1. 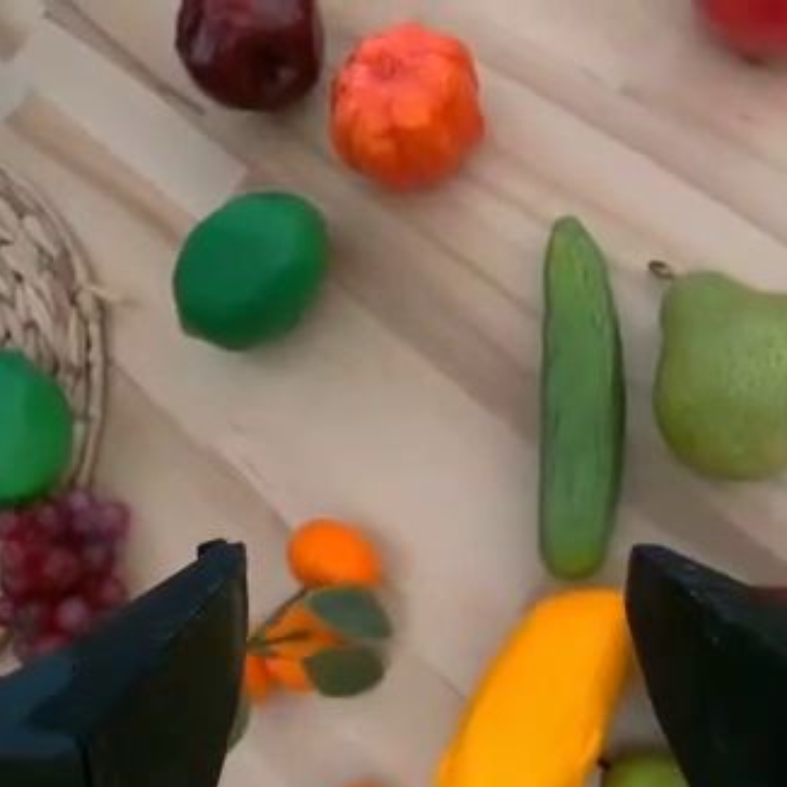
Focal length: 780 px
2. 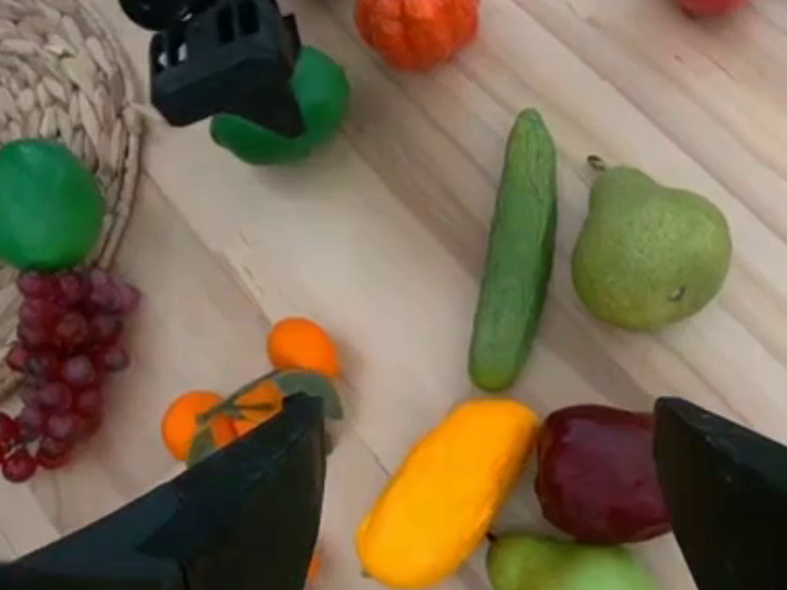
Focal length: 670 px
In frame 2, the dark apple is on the right.
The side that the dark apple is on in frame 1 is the left.
